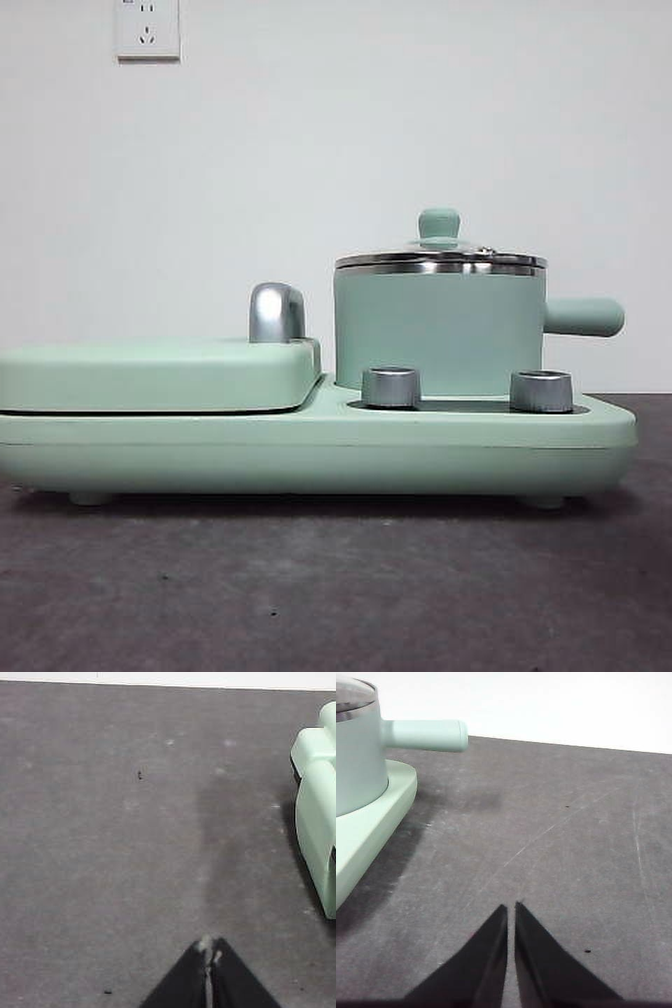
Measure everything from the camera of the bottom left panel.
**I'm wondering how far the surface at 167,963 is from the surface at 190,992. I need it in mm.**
~187 millimeters

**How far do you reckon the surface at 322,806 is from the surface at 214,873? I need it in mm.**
~90 millimeters

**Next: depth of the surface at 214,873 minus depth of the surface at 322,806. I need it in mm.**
~52 millimeters

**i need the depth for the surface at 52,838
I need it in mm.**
~377 millimeters

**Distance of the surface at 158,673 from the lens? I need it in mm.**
~688 millimeters

